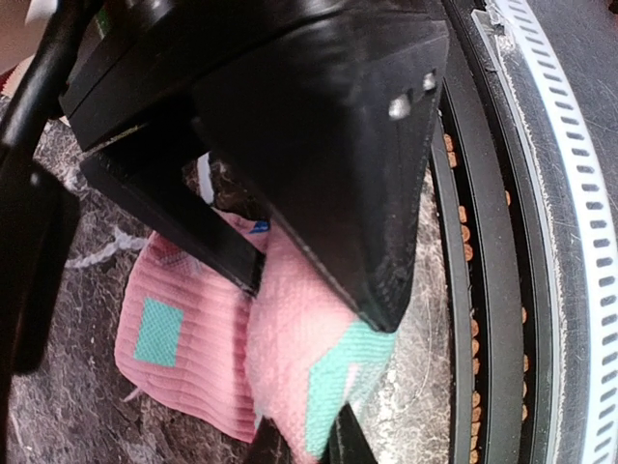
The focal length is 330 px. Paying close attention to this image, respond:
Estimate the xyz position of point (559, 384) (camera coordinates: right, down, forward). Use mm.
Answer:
(126, 74, 116)

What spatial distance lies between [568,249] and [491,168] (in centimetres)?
6.0

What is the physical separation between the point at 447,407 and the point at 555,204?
0.372ft

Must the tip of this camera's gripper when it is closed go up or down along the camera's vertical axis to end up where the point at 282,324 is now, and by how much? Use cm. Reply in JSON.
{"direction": "up", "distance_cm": 3.1}

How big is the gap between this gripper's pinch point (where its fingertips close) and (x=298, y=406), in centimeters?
2.6

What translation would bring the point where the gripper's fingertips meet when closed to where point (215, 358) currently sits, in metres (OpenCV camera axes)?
(-0.029, -0.012, 0.008)

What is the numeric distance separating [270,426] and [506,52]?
22.2 cm

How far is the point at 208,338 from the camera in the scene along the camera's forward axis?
100mm

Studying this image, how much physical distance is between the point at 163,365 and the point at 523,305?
0.156 meters

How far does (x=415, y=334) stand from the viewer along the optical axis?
123 mm

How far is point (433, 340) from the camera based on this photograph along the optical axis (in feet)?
0.403

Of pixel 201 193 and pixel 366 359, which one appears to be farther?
pixel 201 193

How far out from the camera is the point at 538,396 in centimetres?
11.8

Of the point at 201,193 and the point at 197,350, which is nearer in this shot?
the point at 197,350

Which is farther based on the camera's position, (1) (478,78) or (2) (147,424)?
(1) (478,78)

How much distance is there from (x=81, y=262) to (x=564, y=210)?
0.769 ft

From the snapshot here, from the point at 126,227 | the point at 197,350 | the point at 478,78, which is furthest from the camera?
the point at 478,78

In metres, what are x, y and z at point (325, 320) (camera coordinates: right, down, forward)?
(0.006, 0.020, 0.074)

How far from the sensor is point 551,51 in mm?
163

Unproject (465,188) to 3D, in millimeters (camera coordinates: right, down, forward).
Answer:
(76, -21, 140)

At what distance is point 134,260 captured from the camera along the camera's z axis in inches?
4.89

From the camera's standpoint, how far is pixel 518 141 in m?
0.146

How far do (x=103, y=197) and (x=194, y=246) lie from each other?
0.265 ft

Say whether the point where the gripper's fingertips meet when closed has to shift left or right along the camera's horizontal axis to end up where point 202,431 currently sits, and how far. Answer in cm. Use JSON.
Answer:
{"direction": "left", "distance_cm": 4.1}

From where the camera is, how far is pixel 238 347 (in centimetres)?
9.8

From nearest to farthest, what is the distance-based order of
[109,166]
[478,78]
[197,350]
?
[109,166], [197,350], [478,78]

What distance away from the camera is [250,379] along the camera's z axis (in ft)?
0.259
